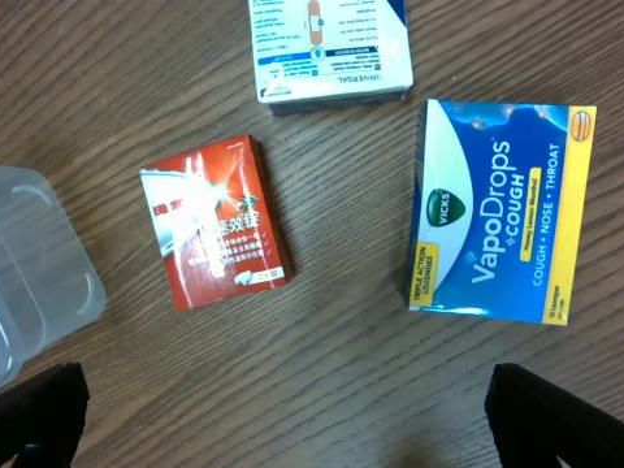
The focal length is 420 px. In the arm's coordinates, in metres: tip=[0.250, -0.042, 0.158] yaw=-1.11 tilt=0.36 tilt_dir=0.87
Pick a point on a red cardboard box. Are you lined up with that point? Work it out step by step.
Red cardboard box: pixel (208, 196)
Going straight down, the gripper lands at: (323, 262)
Error right in the image ≈ -0.063 m
Error up in the image ≈ 0.040 m
Image right, in the arm's axes = (cos(yaw), sin(yaw)) = (cos(-1.11), sin(-1.11)) = (0.445, -0.896)
Image up, in the arm's axes = (-sin(yaw), cos(yaw)) = (0.896, 0.445)
Move = error right × image right + error up × image up = -0.063 × (0.445, -0.896) + 0.040 × (0.896, 0.445) = (0.008, 0.074) m
Goal = tip + move = (0.250, -0.042) + (0.008, 0.074) = (0.258, 0.032) m
Distance to move = √(0.008² + 0.074²) = 0.074 m
Lined up (within 0.02 m)? 0.074 ≥ 0.02, so no
